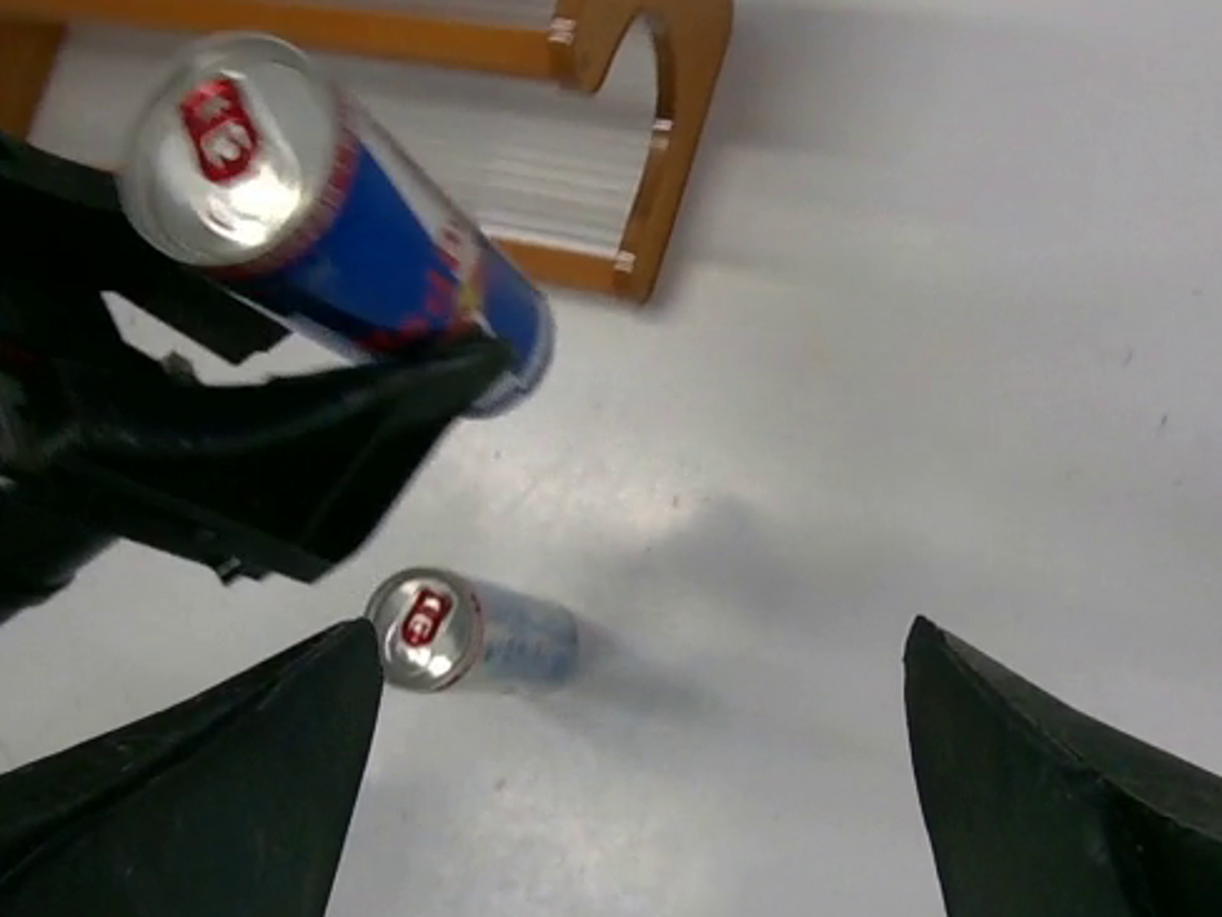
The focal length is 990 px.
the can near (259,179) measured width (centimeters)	4.7
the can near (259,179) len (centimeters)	12.9
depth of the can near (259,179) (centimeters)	20.4
